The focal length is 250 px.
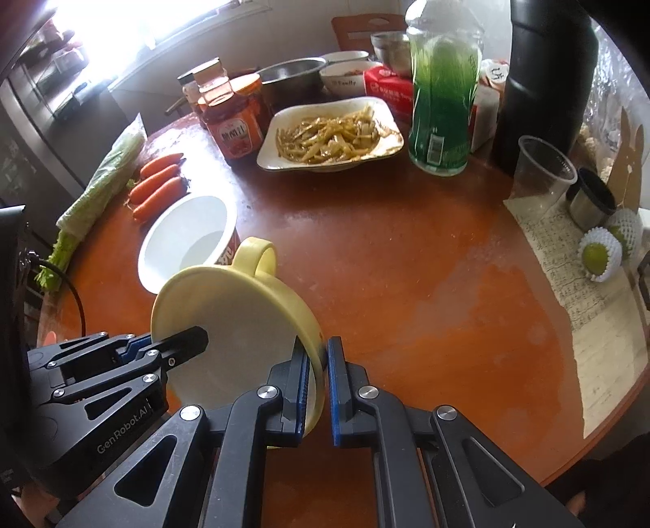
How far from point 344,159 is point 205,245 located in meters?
0.177

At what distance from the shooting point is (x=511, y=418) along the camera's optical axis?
124 mm

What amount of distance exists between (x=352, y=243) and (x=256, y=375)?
0.136 m

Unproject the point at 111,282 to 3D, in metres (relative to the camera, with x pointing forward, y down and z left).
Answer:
(0.268, 0.007, 0.300)

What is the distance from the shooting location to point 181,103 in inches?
33.74

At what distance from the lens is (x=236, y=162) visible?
29.6 cm

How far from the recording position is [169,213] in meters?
0.213

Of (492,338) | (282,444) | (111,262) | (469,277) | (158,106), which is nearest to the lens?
(282,444)

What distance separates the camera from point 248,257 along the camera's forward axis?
0.358 feet

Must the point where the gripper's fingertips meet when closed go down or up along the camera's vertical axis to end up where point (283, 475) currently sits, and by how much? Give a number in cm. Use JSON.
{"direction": "down", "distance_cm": 10.8}

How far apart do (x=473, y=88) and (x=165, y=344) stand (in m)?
0.312

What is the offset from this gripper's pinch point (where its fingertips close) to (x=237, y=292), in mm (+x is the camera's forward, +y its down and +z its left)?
(4, -29, 47)

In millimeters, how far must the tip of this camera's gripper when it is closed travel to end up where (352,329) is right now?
59

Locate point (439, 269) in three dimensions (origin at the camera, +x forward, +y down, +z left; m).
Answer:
(0.191, -0.007, -0.098)

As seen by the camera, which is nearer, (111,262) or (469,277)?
(469,277)

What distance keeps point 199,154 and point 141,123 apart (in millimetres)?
253

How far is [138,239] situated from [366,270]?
1.051ft

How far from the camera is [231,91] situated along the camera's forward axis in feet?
0.736

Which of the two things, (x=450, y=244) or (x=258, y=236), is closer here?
(x=450, y=244)

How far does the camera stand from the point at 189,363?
142mm

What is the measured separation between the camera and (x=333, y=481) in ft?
0.437

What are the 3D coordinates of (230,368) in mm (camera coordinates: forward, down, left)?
(145, 58, 57)

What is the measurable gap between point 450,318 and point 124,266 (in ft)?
1.285

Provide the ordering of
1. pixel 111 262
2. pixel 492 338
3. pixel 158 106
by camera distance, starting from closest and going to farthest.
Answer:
pixel 492 338 < pixel 111 262 < pixel 158 106

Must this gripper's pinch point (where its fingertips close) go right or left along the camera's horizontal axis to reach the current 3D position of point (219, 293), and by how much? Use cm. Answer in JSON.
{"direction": "left", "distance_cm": 5.9}

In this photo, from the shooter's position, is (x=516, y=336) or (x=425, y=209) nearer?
(x=516, y=336)

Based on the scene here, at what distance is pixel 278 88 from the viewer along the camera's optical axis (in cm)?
33.8
